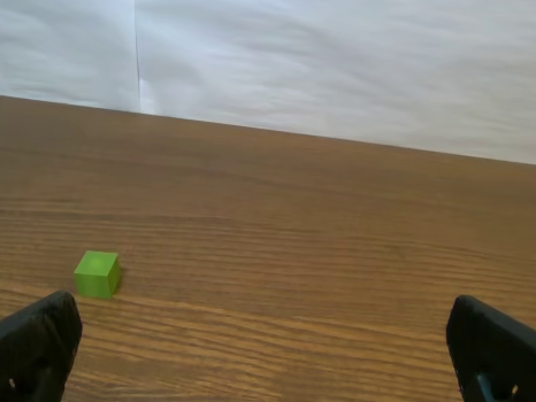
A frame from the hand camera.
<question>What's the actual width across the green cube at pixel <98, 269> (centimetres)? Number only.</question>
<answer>3.4</answer>
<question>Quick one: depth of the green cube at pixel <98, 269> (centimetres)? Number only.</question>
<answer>30.2</answer>
